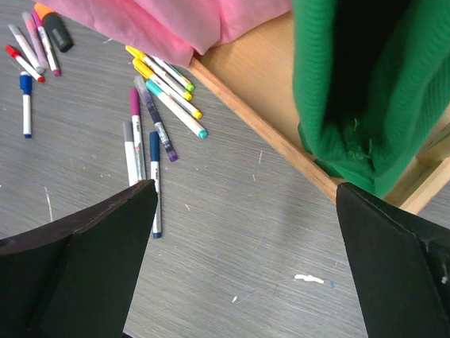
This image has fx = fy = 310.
The side offset from the fingertips to the dark blue pen cap at (154, 137) works out to 12.8 centimeters left.
Taken left-right from the claw, the white pen at (128, 126) is located 17.0 centimeters left.
Moving straight along its axis, the tool tip reaches the level of the dark blue pen cap at (154, 137) after 20.4 centimeters.
The forward distance from the fingertips along the gripper's axis to the white pen at (128, 126) is 22.6 centimeters.
